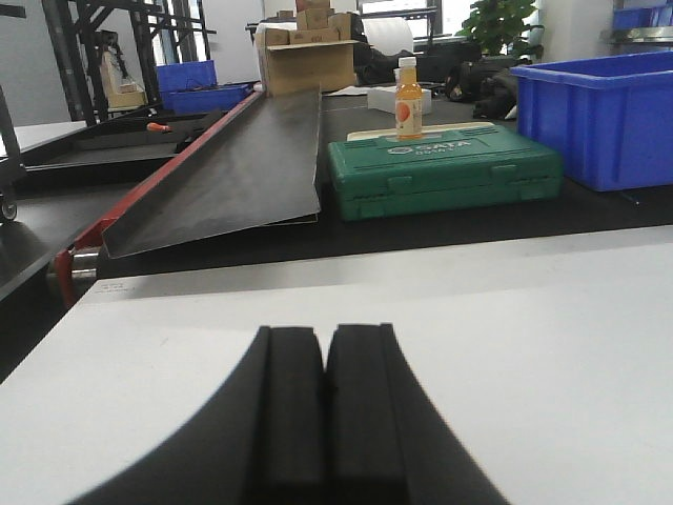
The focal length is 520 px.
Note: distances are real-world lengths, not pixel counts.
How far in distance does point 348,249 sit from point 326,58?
6.991ft

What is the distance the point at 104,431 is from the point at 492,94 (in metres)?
1.47

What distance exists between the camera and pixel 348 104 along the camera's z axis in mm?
2173

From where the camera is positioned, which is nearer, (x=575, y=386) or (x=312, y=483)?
(x=312, y=483)

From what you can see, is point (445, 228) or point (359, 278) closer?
point (359, 278)

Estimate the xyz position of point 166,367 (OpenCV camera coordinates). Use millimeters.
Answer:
(-166, 144, 546)

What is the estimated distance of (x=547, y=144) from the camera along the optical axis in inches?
37.55

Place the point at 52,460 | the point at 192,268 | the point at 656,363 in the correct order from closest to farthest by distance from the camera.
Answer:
the point at 52,460, the point at 656,363, the point at 192,268

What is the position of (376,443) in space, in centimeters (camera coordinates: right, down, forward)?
(0.8, 3.3, 8.0)

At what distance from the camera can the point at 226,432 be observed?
0.08 meters

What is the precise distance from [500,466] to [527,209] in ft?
1.62

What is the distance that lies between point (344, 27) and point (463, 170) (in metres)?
2.17

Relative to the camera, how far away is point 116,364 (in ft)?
1.84

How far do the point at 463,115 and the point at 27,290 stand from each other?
1.31 meters

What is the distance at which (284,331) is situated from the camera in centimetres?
11.7

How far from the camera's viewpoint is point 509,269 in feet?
2.24

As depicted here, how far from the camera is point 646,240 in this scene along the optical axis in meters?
0.72

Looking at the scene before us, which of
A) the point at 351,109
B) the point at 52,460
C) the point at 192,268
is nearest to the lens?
the point at 52,460

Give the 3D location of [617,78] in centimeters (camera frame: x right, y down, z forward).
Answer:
(41.0, -21.2, 73.6)

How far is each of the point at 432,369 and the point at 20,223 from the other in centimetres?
121.6

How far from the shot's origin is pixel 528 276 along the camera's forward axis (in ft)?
2.17

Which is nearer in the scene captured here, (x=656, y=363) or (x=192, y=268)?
(x=656, y=363)

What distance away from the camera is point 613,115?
0.77 m
